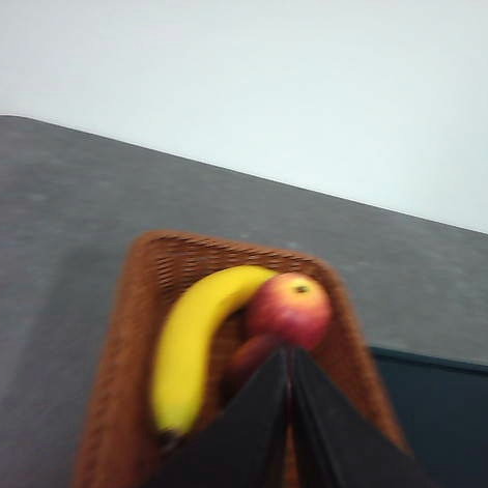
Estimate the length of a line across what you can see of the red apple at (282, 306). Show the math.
Physical size ≈ 6.6 cm
Opposite edges: (253, 299), (329, 317)
Size in pixels = sqrt((329 - 253)^2 + (317 - 299)^2) = 78 px
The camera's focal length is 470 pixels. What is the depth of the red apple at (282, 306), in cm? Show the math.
Depth = focal length * physical size / size in pixels = 470 * 6.6 / 78 = 39.8 cm
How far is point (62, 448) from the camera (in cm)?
29.7
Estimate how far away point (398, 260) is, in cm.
66.7
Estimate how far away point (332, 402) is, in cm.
9.2
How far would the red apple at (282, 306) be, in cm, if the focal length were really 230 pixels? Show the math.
Depth = focal length * physical size / size in pixels = 230 * 6.6 / 78 = 19.5 cm
